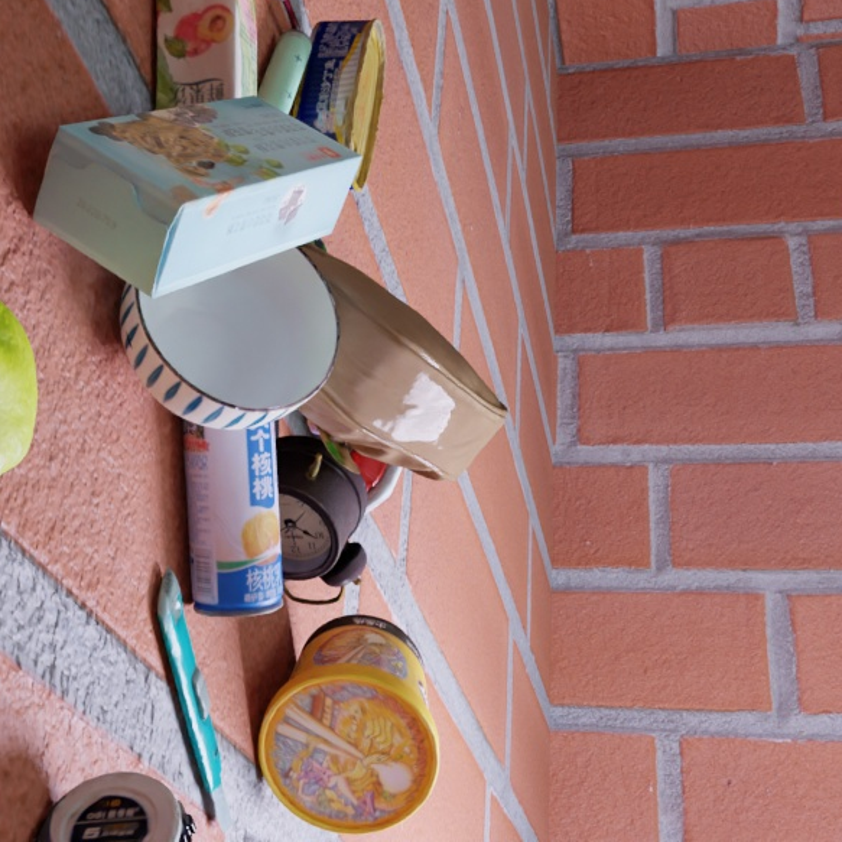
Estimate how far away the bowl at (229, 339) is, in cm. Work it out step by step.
Opposite edges: (130, 364), (337, 316)
True span ≈ 11.3 cm
Span in the image = √((337 - 130)² + (364 - 316)²) = 212 px
Focal length ≈ 1330 px
Depth = focal length · true span / span in the image = 1330 · 11.3 / 212 = 70.9 cm
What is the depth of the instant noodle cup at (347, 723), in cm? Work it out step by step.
Opposite edges: (347, 614), (347, 833)
True span ≈ 15.0 cm
Span in the image = 833 - 614 = 219 px
Depth = focal length · true span / span in the image = 1330 · 15.0 / 219 = 91.1 cm
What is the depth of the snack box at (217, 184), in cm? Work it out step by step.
Opposite edges: (33, 213), (360, 163)
True span ≈ 16.2 cm
Span in the image = √((360 - 33)² + (213 - 163)²) = 331 px
Depth = focal length · true span / span in the image = 1330 · 16.2 / 331 = 65.1 cm
